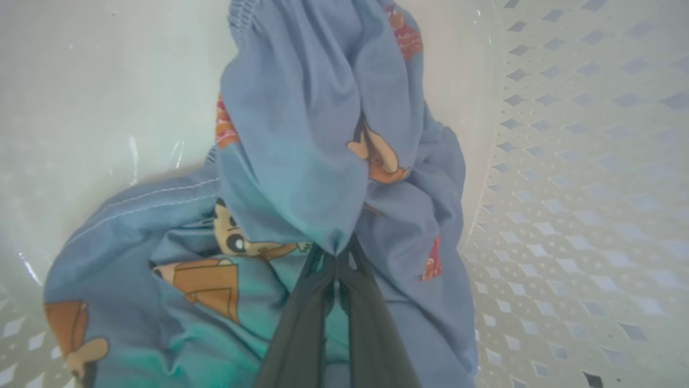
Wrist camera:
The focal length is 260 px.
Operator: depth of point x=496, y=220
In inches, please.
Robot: 7.0in
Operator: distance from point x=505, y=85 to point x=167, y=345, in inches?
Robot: 8.4in
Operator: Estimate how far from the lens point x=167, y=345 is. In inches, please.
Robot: 3.9in
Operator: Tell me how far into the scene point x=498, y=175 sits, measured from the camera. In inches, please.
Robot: 6.8in
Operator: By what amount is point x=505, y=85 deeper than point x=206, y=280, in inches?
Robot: 1.9in
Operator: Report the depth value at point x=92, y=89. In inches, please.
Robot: 3.6in
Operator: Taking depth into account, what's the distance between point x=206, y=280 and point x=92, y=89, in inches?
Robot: 3.3in
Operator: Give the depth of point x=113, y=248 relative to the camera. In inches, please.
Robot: 4.3in
